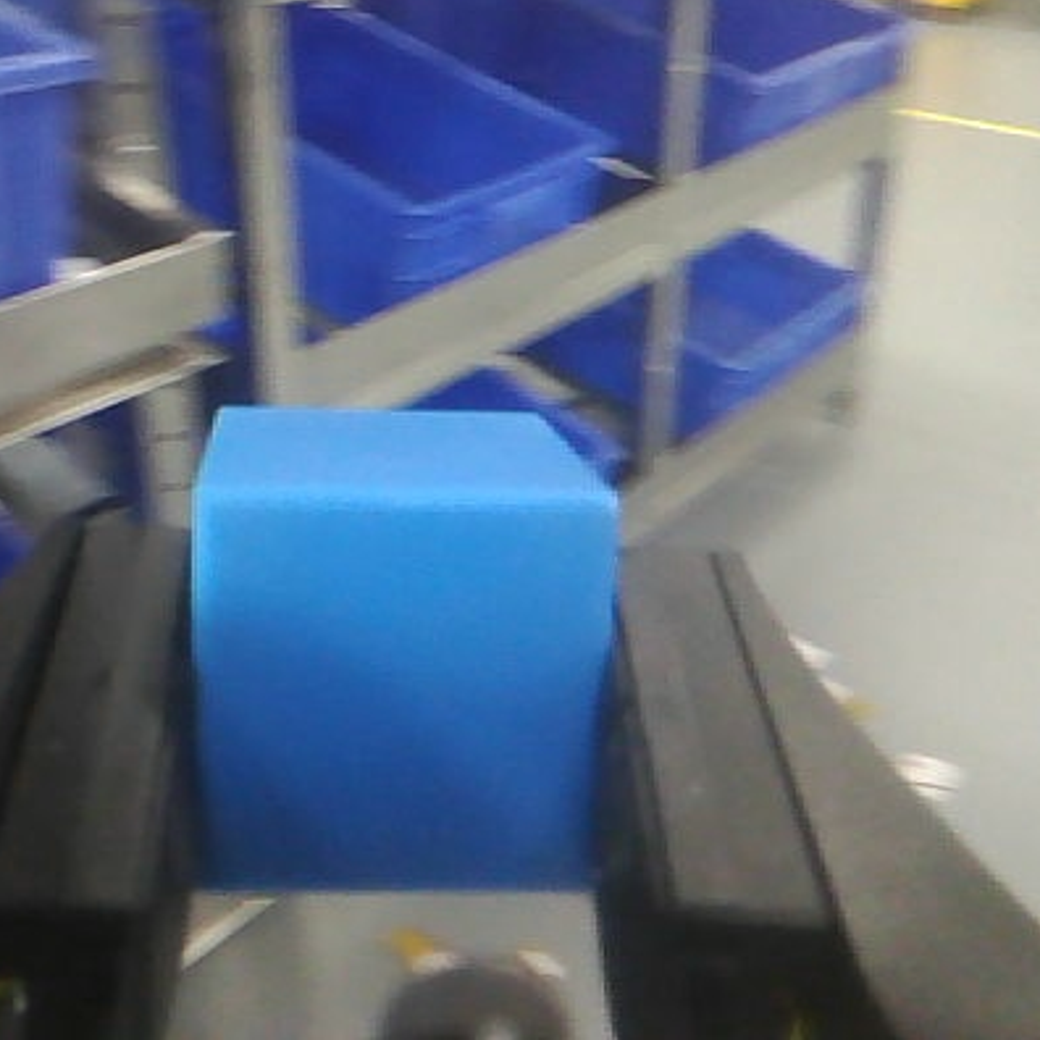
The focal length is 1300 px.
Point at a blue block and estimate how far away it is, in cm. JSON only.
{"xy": [400, 644], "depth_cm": 9.9}
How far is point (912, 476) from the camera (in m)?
2.085
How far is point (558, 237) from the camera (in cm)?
144.3
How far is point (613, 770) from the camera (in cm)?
9.3
